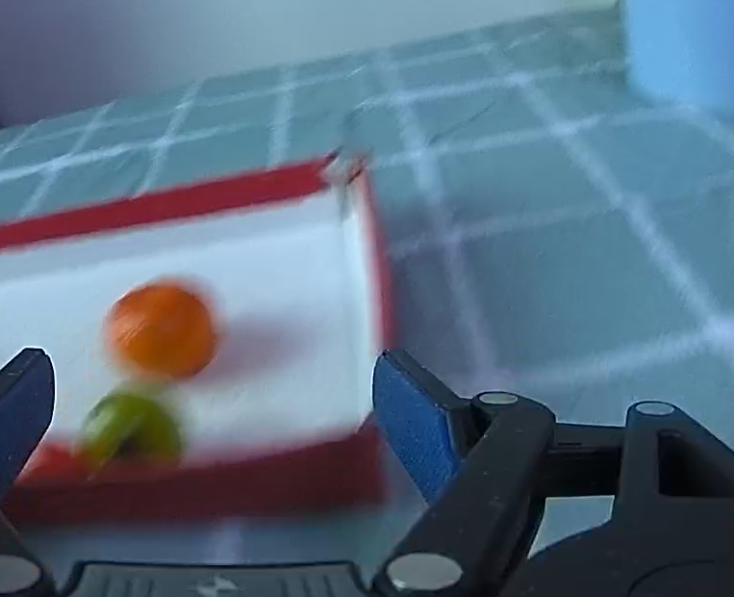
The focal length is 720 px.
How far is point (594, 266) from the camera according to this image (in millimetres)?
299

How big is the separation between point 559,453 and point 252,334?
218mm

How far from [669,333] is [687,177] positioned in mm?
131

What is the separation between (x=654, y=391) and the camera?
0.233 meters

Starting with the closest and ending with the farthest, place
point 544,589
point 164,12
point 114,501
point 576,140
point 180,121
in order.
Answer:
point 544,589, point 114,501, point 576,140, point 180,121, point 164,12

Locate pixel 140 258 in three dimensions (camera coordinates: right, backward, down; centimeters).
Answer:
(-11.7, -36.2, -2.0)

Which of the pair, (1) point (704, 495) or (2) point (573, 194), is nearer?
(1) point (704, 495)

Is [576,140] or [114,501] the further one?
[576,140]

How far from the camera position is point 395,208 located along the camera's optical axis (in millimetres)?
375

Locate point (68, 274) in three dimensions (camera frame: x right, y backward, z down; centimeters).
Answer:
(-15.9, -36.2, -1.0)

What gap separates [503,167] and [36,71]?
3.884ft

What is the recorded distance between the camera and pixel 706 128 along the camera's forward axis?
1.283ft

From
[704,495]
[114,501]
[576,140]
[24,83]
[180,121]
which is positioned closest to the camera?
[704,495]

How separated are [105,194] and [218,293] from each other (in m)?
0.182

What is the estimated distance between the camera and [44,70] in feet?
4.109

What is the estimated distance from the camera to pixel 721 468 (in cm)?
8.1

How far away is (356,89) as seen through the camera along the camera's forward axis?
21.82 inches

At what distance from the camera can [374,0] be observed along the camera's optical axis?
3.551 feet

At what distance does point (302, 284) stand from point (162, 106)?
0.368 m

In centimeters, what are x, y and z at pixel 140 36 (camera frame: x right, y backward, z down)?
(-39.8, -118.2, -46.9)

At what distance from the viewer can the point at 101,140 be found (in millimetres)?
562

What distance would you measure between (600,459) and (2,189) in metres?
0.530

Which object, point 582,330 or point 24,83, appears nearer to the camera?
point 582,330
